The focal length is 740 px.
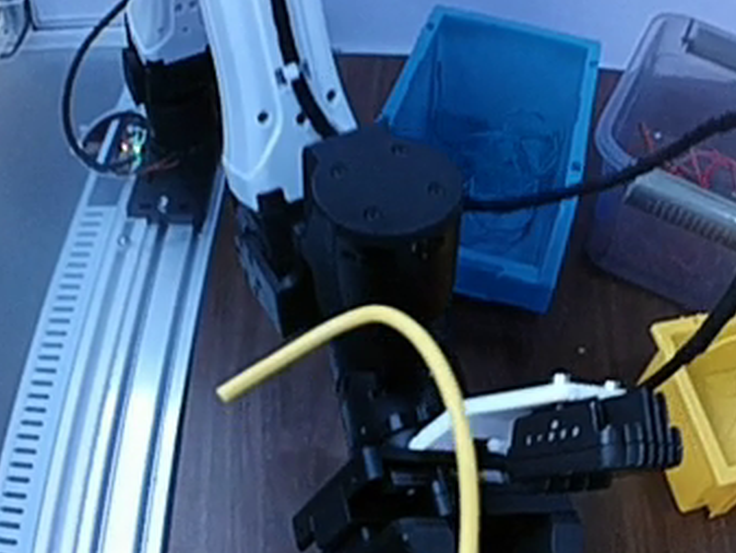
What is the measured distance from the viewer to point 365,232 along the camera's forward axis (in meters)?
0.256

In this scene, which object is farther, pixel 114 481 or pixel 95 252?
pixel 95 252

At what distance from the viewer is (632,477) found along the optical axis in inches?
18.70

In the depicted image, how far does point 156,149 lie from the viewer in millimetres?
632

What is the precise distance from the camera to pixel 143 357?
526 millimetres

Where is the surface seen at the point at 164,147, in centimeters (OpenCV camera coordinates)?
(-18.0, -11.2, 63.2)

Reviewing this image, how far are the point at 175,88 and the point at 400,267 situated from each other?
381mm

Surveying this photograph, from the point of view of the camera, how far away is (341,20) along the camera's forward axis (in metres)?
0.808

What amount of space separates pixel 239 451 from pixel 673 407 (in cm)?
28.8

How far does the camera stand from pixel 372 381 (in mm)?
305

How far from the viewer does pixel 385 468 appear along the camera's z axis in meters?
0.253

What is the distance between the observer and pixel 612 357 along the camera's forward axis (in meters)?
0.537

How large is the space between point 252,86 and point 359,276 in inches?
4.07

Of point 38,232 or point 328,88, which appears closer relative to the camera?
point 328,88

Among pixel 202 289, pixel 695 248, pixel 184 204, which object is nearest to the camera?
pixel 695 248

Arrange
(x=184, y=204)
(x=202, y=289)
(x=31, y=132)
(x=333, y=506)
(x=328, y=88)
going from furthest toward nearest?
(x=31, y=132)
(x=184, y=204)
(x=202, y=289)
(x=328, y=88)
(x=333, y=506)

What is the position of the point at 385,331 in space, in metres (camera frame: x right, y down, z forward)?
(0.007, 0.022, 0.299)

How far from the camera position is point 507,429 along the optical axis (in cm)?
24.6

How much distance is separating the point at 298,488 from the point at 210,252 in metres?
0.213

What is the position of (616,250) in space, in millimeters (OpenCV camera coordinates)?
(193, -20, 553)

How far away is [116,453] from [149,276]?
152 mm

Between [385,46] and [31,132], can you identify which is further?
[385,46]

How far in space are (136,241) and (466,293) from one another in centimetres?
27.1
